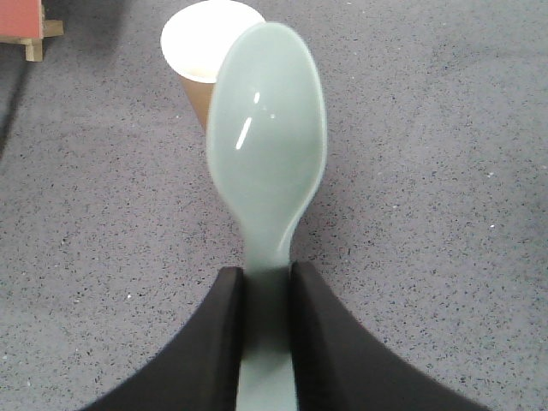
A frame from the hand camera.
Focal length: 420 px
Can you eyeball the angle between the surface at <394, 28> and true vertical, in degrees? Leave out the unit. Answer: 90
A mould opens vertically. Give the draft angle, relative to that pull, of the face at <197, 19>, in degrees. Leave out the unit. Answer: 10
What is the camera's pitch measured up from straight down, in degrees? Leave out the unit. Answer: 24
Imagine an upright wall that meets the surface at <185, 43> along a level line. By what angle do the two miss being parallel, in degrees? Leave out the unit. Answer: 15
